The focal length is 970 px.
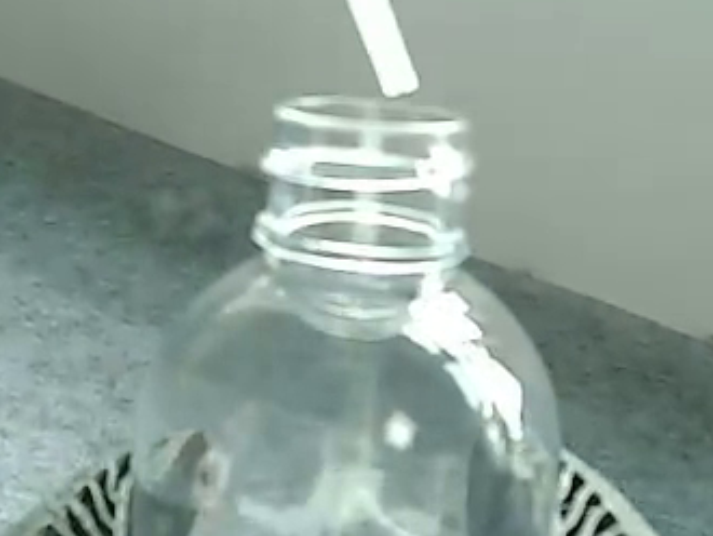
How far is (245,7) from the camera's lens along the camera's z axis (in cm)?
49.9

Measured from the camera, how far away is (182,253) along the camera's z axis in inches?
17.16

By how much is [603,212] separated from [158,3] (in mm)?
257

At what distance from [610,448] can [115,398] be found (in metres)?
0.185

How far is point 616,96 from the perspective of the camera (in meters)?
0.442

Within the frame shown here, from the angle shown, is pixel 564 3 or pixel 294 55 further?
pixel 294 55

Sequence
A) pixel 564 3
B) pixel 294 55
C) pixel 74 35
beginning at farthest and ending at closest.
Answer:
pixel 74 35 > pixel 294 55 > pixel 564 3

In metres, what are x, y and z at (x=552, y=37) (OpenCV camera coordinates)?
(0.088, -0.104, 0.444)

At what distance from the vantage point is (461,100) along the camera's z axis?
472 mm

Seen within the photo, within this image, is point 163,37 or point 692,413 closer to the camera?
point 692,413

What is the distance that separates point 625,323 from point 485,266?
7.2 centimetres

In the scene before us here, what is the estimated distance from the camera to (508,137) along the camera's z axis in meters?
0.469

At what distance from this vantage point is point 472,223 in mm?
493

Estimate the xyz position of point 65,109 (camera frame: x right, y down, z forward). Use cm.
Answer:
(-16.7, -9.2, 55.7)

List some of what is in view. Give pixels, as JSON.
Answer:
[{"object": "bottle", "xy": [364, 392]}]

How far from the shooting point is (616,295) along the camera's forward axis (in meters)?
0.474

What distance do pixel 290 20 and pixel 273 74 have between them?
0.100 ft

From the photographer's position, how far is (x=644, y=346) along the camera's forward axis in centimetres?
44.6
